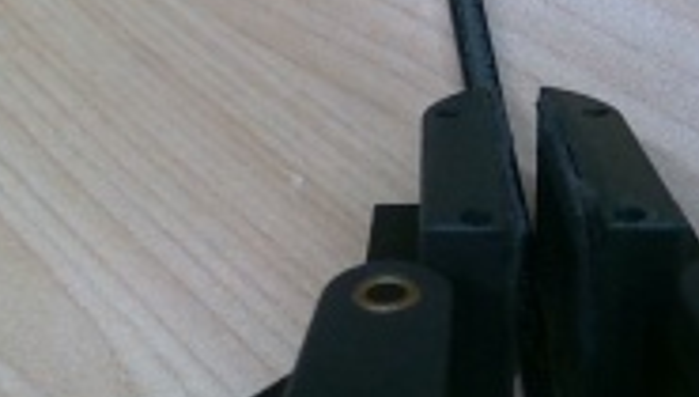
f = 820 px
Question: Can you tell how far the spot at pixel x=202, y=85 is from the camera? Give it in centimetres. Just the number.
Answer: 12.7

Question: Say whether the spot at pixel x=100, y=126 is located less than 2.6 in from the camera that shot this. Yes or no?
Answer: no

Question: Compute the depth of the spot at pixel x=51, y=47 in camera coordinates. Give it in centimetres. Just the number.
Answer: 13.4

